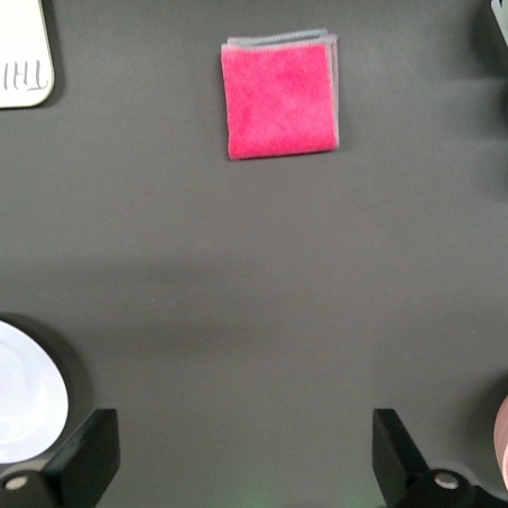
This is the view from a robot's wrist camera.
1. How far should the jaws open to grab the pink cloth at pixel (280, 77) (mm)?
119 millimetres, roughly.
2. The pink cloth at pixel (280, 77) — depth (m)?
Its depth is about 0.456 metres.
